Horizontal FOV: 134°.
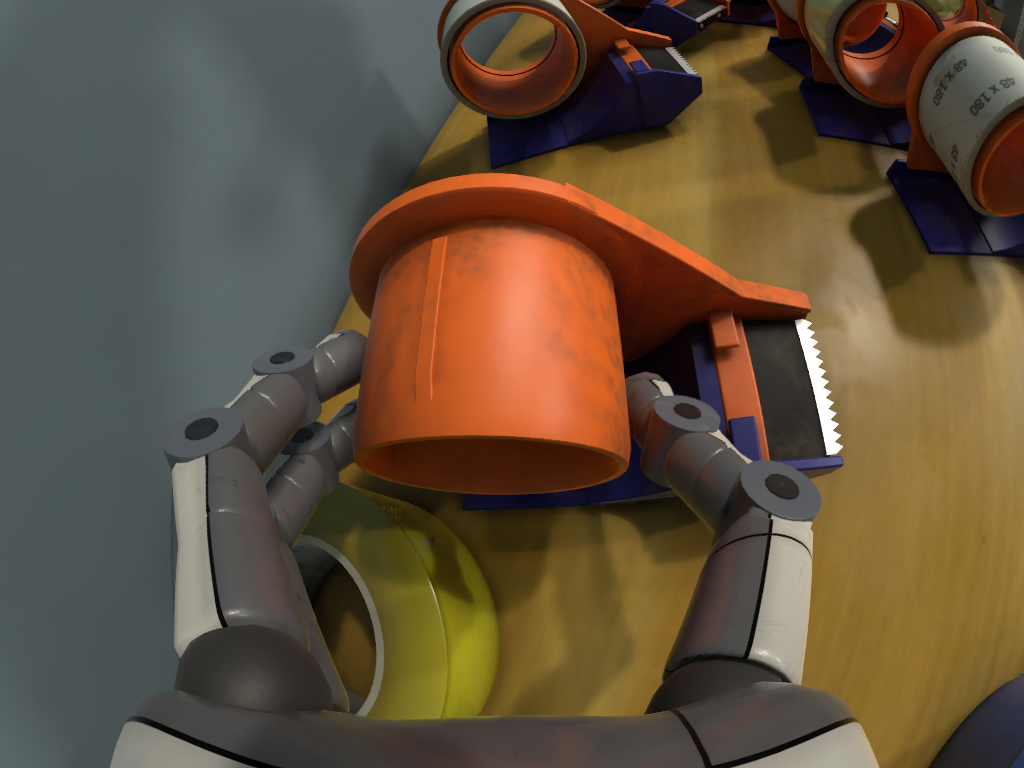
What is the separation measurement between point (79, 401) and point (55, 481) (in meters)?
0.037

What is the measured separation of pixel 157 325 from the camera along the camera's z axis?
0.502 ft

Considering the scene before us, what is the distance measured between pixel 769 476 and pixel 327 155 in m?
0.273

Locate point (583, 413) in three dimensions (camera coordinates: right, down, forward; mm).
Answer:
(14, 6, 87)

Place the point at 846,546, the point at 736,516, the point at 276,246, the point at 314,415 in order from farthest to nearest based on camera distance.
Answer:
the point at 276,246 > the point at 846,546 > the point at 314,415 > the point at 736,516

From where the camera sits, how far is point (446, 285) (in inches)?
3.70

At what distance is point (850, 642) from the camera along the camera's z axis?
11.0cm

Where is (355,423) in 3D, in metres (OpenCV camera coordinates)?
(-0.038, 0.009, 0.100)

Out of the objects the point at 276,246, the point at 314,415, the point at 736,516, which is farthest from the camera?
the point at 276,246

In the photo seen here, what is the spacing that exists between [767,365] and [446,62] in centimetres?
22.4

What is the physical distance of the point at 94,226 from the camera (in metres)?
0.114

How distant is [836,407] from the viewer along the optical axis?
0.483 feet

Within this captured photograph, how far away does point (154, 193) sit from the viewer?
0.136 m

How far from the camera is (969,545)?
0.101m

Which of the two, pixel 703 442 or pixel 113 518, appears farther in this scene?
pixel 113 518

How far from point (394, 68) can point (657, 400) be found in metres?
0.301

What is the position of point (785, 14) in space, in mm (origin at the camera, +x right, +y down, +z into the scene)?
(215, -291, 206)

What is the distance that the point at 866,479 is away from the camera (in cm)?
13.2

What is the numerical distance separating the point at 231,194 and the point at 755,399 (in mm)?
248

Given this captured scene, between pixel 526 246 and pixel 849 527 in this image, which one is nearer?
pixel 526 246

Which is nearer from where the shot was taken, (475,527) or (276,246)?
(475,527)

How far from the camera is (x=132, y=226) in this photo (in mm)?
131

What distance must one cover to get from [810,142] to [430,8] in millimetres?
308
